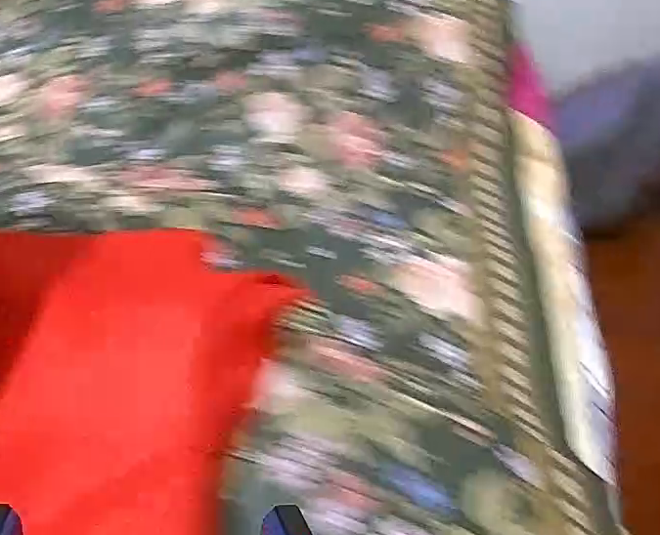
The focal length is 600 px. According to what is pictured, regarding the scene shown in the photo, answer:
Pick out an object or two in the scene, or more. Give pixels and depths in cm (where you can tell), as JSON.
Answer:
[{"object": "bed", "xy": [252, 119], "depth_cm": 50.5}, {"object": "large garment", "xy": [57, 432]}, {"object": "bag", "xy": [624, 139], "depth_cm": 114.5}]

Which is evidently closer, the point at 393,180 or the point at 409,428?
the point at 409,428

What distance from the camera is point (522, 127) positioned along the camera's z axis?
1.855 feet

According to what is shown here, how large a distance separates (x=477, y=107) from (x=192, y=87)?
0.26 metres

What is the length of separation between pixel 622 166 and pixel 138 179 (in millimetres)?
1080

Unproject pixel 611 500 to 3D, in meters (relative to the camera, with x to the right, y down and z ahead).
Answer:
(0.153, 0.105, 0.269)

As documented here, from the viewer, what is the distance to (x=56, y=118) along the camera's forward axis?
48.1cm

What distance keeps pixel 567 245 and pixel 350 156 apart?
206 millimetres

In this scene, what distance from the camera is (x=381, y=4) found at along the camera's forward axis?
53.5cm

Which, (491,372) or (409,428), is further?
(491,372)

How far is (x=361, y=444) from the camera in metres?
0.22

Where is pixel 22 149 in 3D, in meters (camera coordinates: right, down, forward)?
(-0.248, -0.108, 0.451)

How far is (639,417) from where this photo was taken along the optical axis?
958 millimetres

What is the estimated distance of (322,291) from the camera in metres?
0.39

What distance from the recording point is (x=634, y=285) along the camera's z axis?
1192 mm

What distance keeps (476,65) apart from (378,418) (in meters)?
0.42

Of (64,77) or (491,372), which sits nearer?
(491,372)

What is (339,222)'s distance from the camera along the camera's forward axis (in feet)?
1.48
